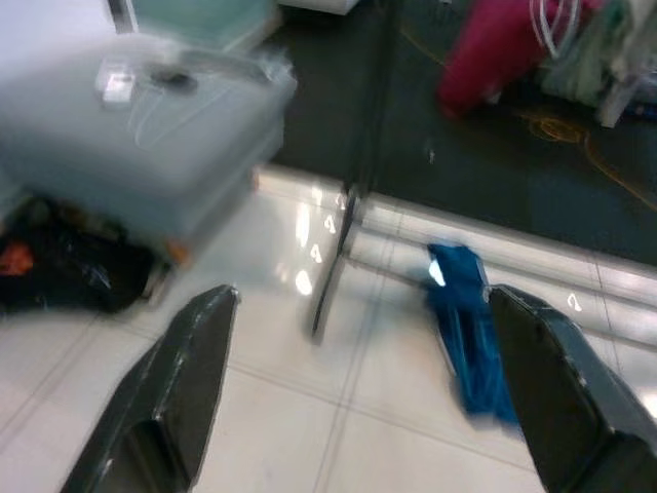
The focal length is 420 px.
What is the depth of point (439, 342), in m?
0.95
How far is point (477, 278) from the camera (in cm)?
89.4
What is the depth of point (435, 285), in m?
0.92
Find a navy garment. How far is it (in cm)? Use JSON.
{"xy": [455, 293], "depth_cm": 88.7}
